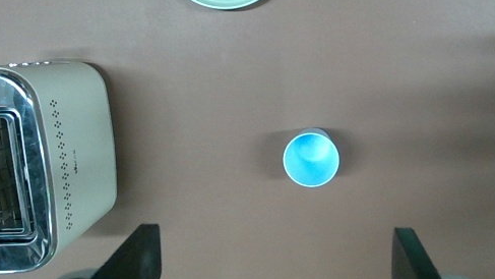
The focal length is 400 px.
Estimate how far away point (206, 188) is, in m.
0.640
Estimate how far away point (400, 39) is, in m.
0.599
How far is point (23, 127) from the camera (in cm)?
44.8
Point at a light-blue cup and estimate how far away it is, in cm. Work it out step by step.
Location: (311, 156)
Opposite edges: (291, 179), (330, 140)
Size in the image = √((330 − 291)² + (179 − 140)²) = 55 px
Actual size ≈ 8.7 cm
Distance = focal length × actual size / size in the image = 400 × 8.7 / 55 = 63.3 cm
